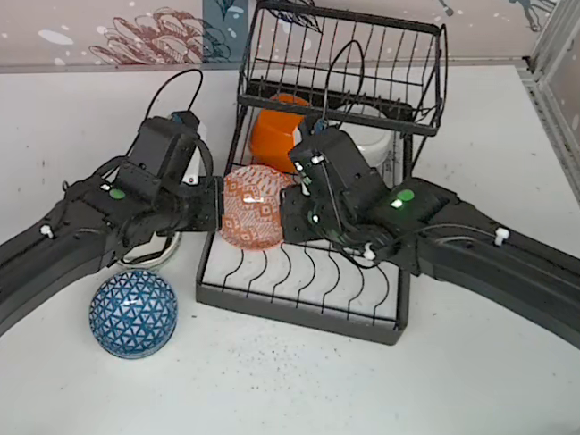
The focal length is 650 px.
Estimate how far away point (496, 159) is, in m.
1.098
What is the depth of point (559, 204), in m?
1.053
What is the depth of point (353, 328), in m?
0.890
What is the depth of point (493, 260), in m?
0.531
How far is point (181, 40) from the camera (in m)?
1.237
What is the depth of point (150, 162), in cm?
67.2
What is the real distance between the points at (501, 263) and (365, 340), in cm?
39.7
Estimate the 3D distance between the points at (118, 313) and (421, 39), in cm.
57.5
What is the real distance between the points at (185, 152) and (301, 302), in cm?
34.8
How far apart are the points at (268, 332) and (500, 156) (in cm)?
51.6
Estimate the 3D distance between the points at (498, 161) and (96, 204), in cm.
76.9
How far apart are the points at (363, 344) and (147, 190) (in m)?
0.416
